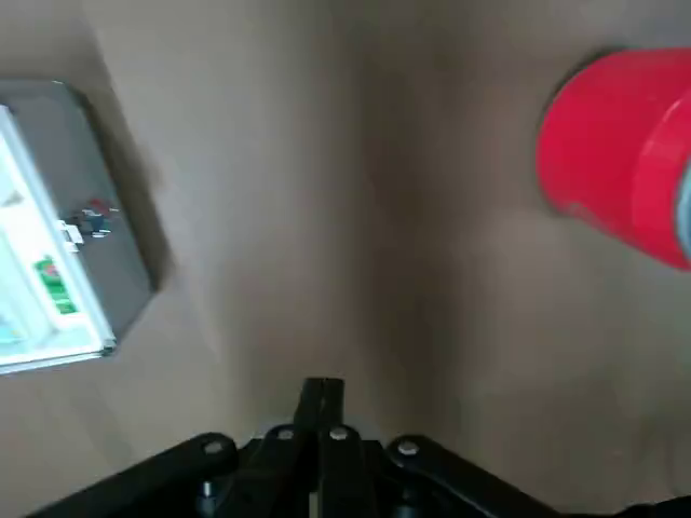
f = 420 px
> How far from point (187, 127) is point (355, 239)? Report lengths in centimetres. Roughly is fine. Digits only.
22
> Depth-wise, which is further back, point (355, 239) or point (157, 57)?
point (355, 239)
> Point (338, 462) or point (308, 321), farther from camera?
point (308, 321)
> what is distance of point (281, 57) to the camera
Report lengths in centimetres. Roughly is fine. Digits only.
42
